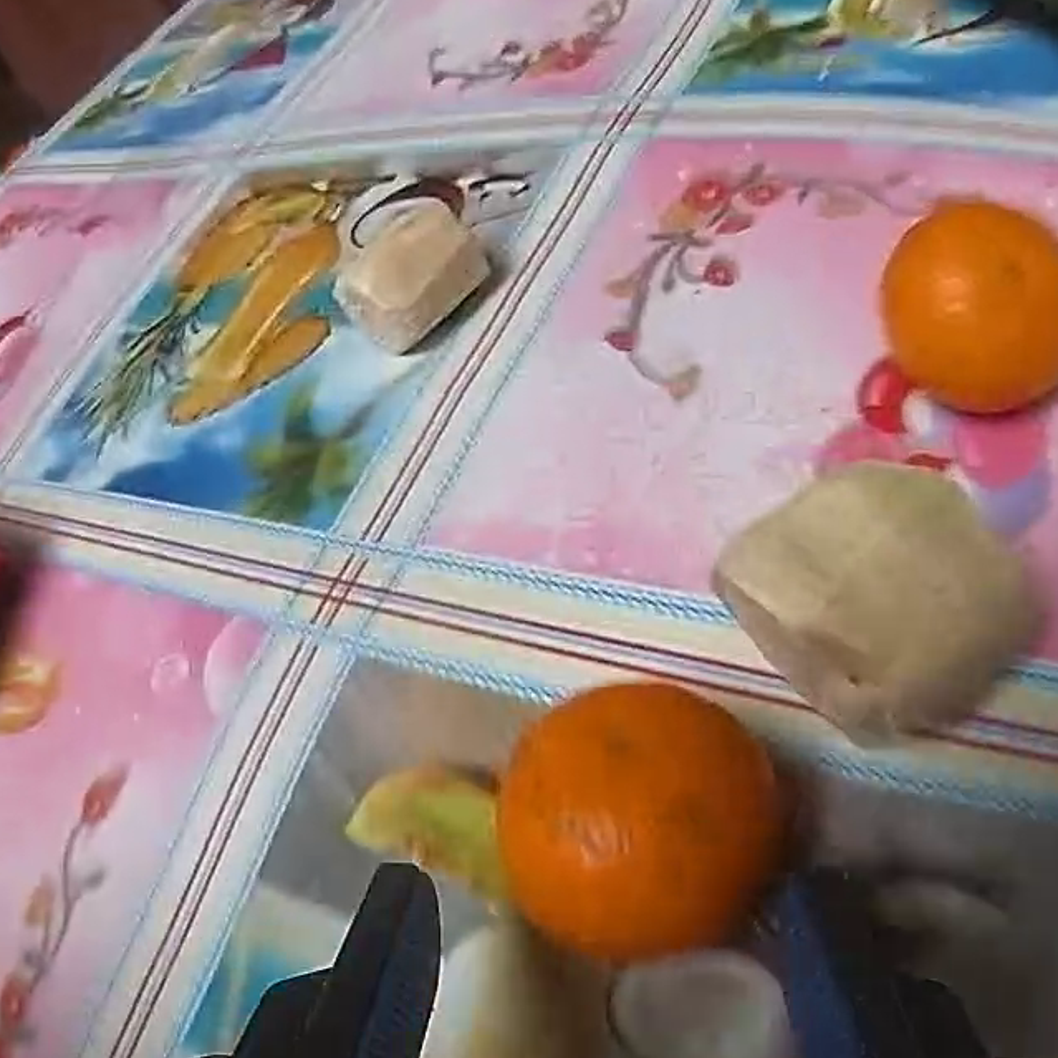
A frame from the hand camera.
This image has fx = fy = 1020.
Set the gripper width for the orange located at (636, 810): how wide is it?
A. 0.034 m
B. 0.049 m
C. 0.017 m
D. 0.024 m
A

